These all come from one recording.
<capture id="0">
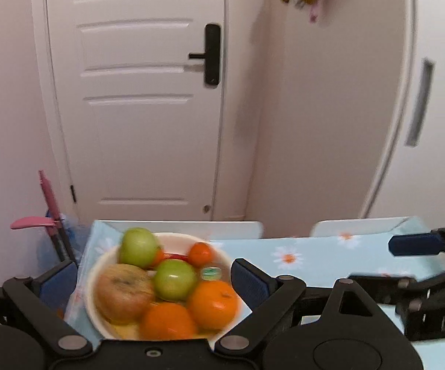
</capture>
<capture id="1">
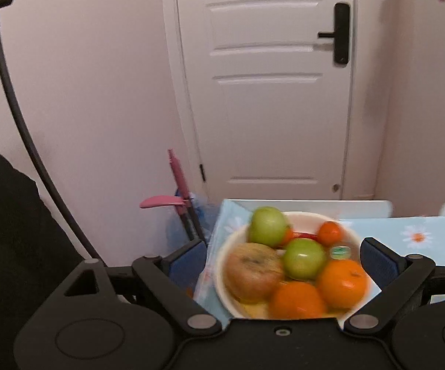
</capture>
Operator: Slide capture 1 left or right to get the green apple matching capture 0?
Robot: left
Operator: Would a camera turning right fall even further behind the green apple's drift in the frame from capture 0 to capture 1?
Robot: no
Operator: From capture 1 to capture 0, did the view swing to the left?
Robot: no
